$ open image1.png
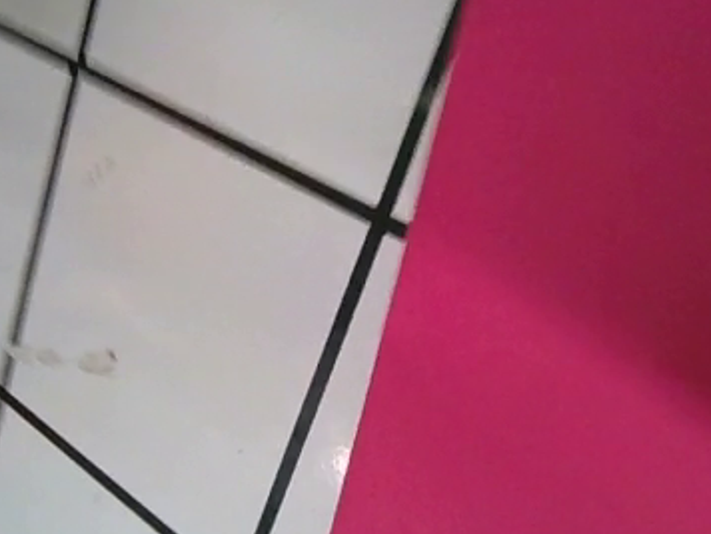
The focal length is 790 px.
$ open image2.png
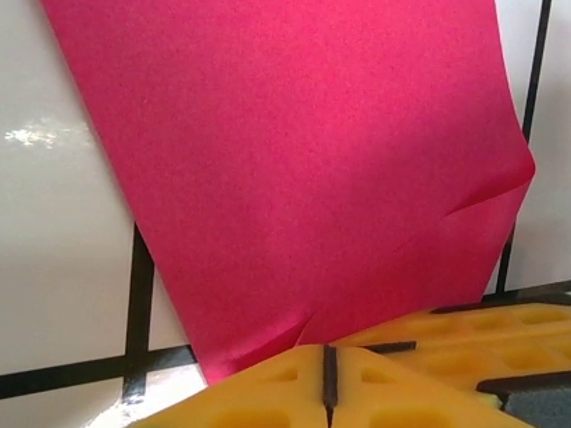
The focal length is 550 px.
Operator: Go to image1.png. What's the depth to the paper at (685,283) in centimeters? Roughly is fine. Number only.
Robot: 13
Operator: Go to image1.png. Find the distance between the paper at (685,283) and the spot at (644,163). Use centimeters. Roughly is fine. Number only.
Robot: 2
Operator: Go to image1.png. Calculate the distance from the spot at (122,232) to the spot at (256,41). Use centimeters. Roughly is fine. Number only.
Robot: 6
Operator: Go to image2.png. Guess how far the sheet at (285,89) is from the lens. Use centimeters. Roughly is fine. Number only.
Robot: 10
